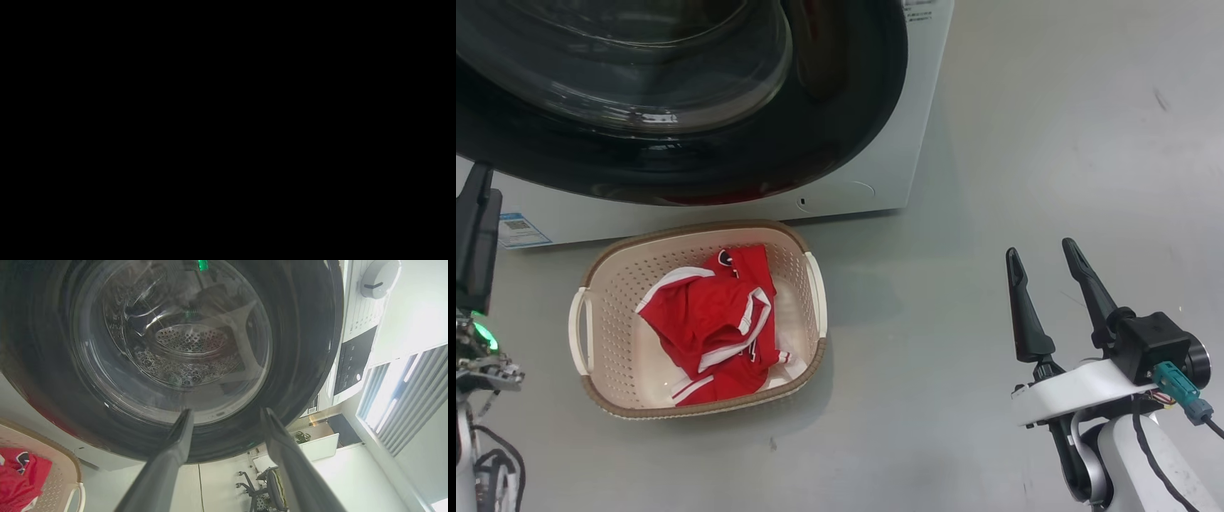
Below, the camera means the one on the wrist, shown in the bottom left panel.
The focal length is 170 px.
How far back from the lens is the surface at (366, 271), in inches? ~10 inches
